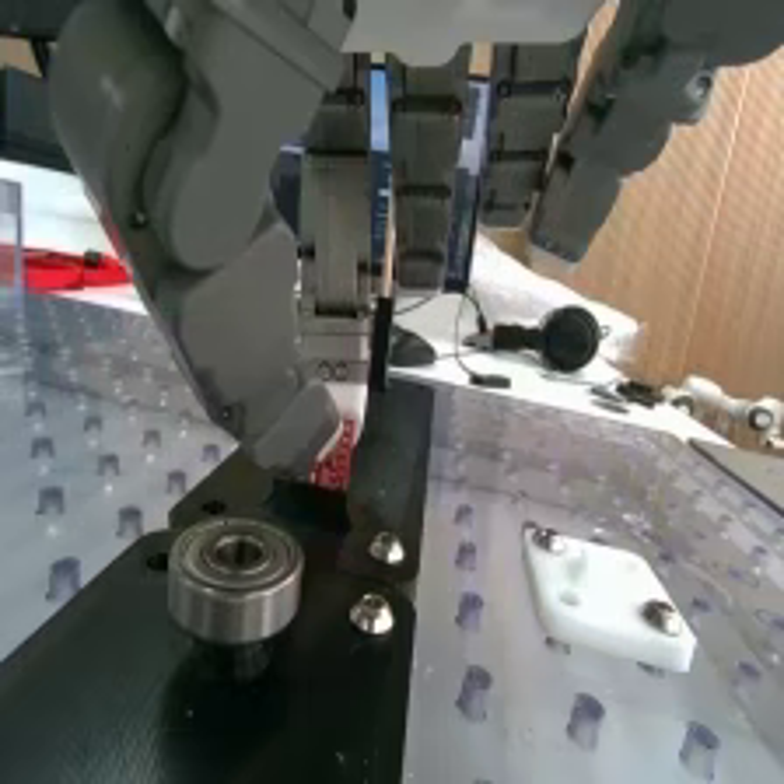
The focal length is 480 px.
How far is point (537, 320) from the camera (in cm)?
104.1
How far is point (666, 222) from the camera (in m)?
2.393
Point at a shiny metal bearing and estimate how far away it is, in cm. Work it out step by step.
Position in the image: (232, 582)
Opposite edges: (169, 582), (299, 582)
Apparent size = 299 - 169 = 130 px
Real size ≈ 2.1 cm
Distance from the camera = focal length * real size / apparent size = 480 * 2.1 / 130 = 7.8 cm
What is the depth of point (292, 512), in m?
0.141
